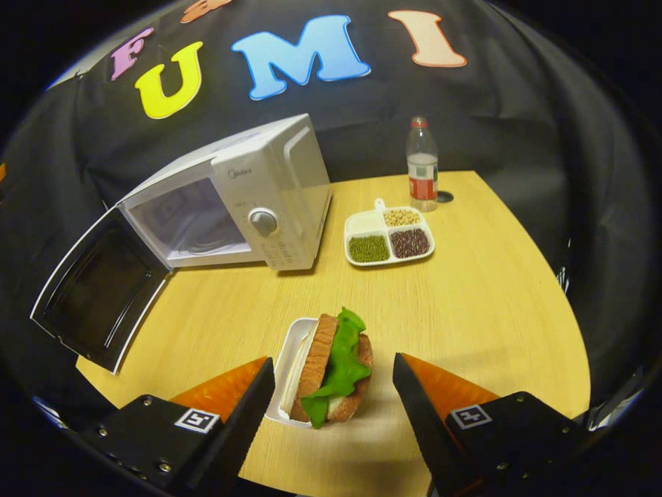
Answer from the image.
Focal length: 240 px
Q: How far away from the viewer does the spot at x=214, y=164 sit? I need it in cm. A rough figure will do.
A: 27cm
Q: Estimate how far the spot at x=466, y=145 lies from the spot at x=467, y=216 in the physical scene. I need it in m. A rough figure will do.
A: 0.32m
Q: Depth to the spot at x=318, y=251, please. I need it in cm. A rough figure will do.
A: 46cm
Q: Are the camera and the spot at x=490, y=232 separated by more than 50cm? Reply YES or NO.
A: NO
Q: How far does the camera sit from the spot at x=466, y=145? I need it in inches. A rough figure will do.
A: 22in
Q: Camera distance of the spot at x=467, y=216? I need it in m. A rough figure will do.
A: 0.42m
